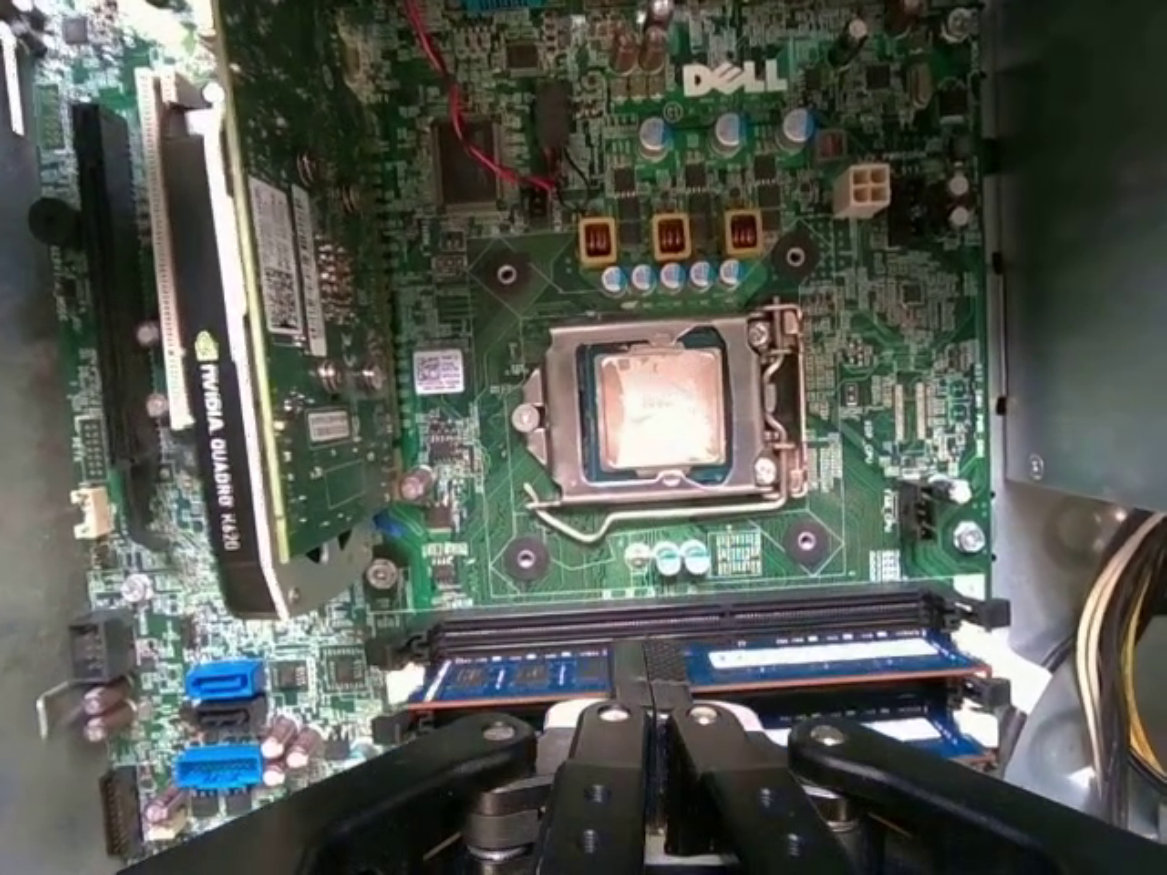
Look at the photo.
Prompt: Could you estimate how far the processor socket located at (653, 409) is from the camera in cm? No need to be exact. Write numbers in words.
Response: nineteen centimetres

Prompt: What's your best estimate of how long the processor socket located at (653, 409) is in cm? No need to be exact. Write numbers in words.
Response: seven centimetres

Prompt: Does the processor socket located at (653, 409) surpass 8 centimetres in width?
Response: no

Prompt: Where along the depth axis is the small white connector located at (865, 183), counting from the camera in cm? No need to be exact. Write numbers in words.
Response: seventeen centimetres

